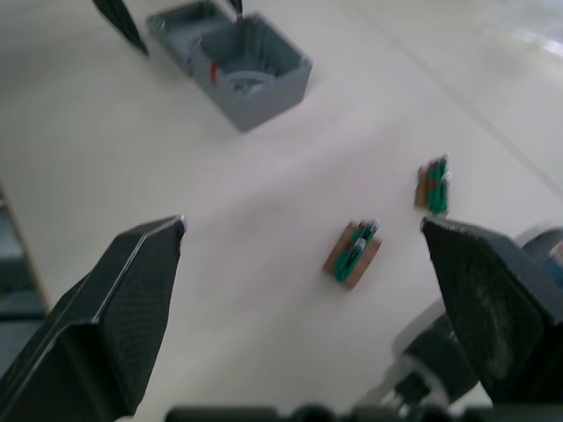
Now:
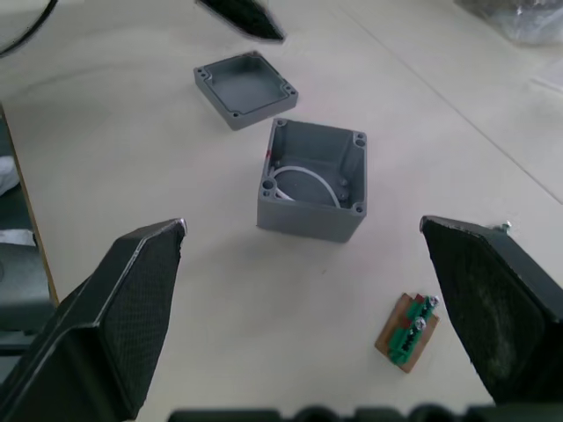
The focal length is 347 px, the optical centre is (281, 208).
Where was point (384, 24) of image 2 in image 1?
out of view
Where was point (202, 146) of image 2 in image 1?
[158, 93]
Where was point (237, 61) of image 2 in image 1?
[190, 7]
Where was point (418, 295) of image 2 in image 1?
[360, 224]
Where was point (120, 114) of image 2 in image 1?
[73, 64]
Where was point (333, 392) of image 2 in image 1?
[283, 309]
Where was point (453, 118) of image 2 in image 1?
[406, 60]
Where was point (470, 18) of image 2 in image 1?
out of view
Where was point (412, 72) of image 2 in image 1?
[368, 16]
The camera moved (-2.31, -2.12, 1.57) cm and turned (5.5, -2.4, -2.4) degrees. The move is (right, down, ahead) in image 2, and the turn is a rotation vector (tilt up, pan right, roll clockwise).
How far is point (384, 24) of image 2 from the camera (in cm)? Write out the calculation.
In image 1: out of view, so can't triangulate
Estimated depth: about 43.0 cm
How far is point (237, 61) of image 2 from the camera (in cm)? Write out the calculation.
In image 1: (190, 7)
Lens distortion: small
Without the rotation = (190, 7) rotated by (-5.5, 2.4, 2.4) degrees = (217, 48)
Parallax in x = 217 - 237 = -20 px
Pixels from centre = 217 - 281 = -64 px
Depth = (focal length * move right - pixels from centre * move ahead) / parallax = (347 * (-2.31) - (-64) * 1.57) / (-20) = (-801.57 - (-100.48)) / (-20) = -701.09 / (-20) = 35.1 cm
